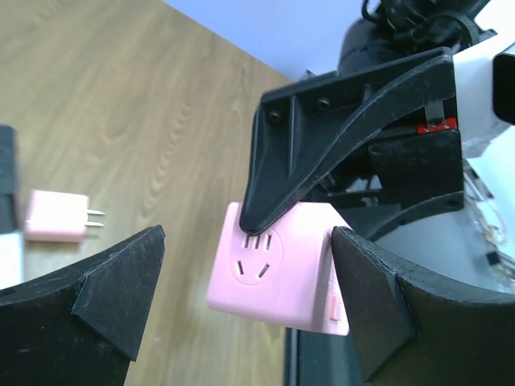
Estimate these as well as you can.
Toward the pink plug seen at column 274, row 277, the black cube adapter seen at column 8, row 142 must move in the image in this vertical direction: down.
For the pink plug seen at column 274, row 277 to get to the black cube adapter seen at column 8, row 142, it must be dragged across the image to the left.
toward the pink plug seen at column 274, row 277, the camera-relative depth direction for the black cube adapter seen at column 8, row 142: closer
